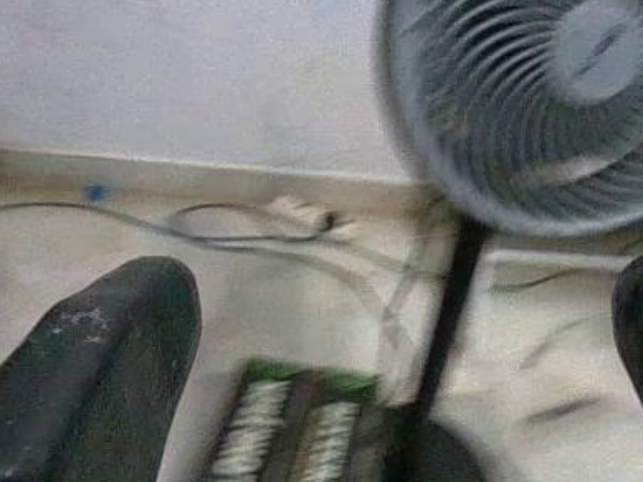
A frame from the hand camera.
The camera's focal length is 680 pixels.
<question>Which of these two is further from the camera: the point at column 397, row 481, the point at column 397, row 58? Use a full sentence.</question>
<answer>Checking the point at column 397, row 481 against the point at column 397, row 58, the farther from the camera turns out to be the point at column 397, row 481.</answer>
<question>What's the 3D distance the point at column 506, row 446 to the point at column 503, row 65? Round it. Use a full sentence.</question>
<answer>The point at column 506, row 446 and the point at column 503, row 65 sit about 72 cm from each other.</answer>
<question>is the point at column 460, row 88 further away than 80 cm from cam
Write 1 for yes and 0 for no.</question>
<answer>0</answer>
